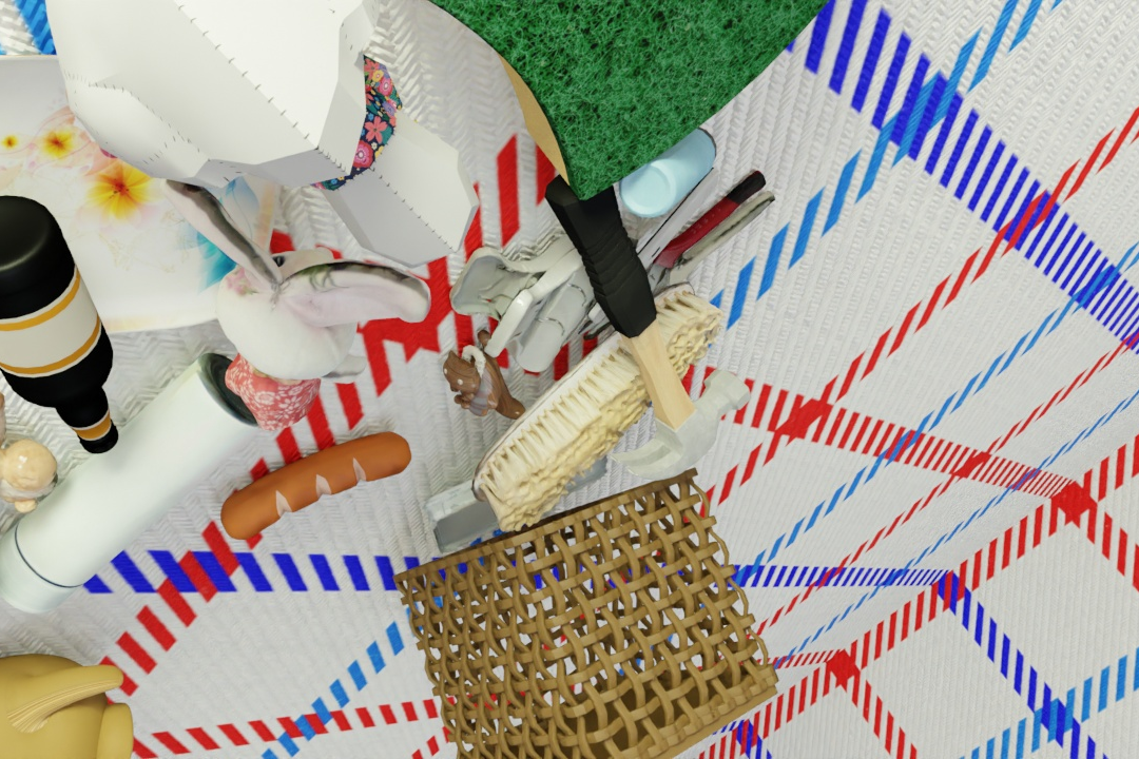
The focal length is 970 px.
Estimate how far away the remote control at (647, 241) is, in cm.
75.2
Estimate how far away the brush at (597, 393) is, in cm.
84.2
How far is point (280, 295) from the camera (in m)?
0.538
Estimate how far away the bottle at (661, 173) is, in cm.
66.3
